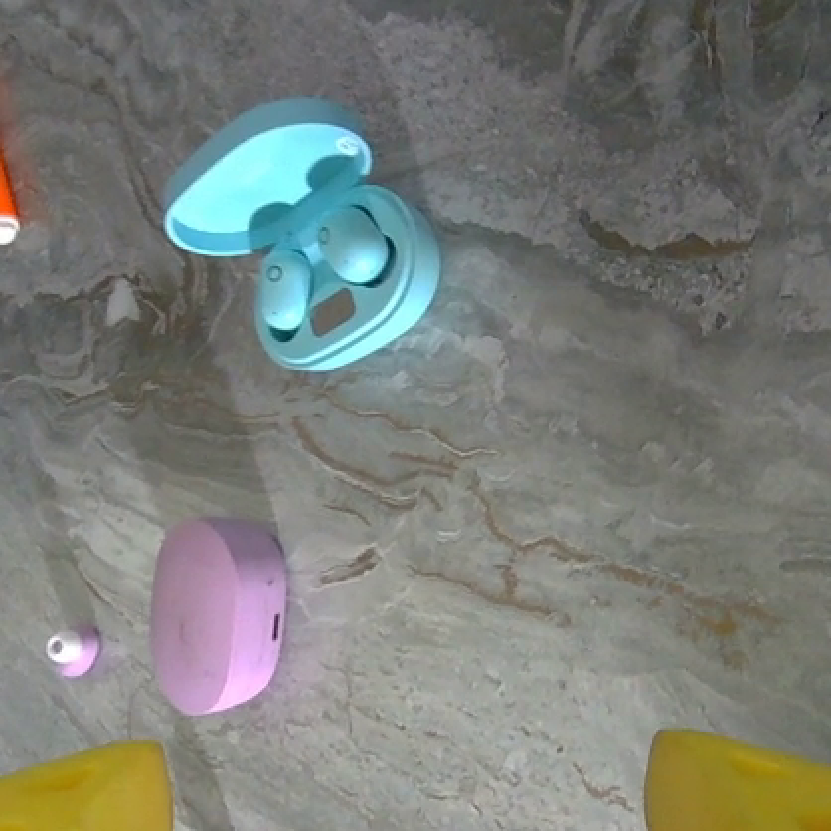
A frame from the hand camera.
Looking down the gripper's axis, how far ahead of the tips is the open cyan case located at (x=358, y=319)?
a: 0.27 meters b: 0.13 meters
b
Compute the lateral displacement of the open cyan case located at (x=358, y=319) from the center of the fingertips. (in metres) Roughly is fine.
0.01 meters to the left
